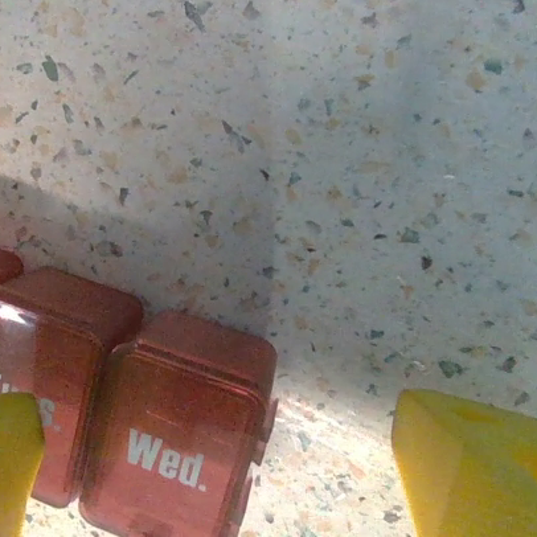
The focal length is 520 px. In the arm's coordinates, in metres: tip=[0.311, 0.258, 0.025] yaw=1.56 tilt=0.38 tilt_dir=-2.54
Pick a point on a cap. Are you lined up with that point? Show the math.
Cap: pixel (185, 412)
Going straight down, the gripper lands at: (214, 417)
Error right in the image ≈ -0.003 m
Error up in the image ≈ 0.005 m
Image right, in the arm's axes = (cos(yaw), sin(yaw)) = (cos(1.56), sin(1.56)) = (0.011, 1.000)
Image up, in the arm's axes = (-sin(yaw), cos(yaw)) = (-1.000, 0.011)
Move = error right × image right + error up × image up = -0.003 × (0.011, 1.000) + 0.005 × (-1.000, 0.011) = (-0.005, -0.003) m
New position = tip + move = (0.311, 0.258) + (-0.005, -0.003) = (0.306, 0.255) m
Length of the move = √((-0.005)² + (-0.003)²) = 0.006 m
Lined up (within 0.02 m)? 0.006 < 0.02, so yes
